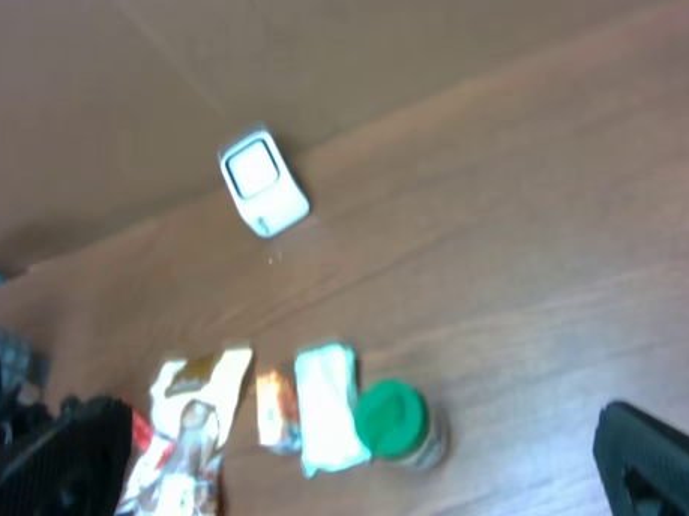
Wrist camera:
How far forward until the jaws are level with the green lid? A rough figure will do.
Answer: 26 cm
In this wrist-cam shot, is the green lid on the left or the right side of the fingers?
Answer: right
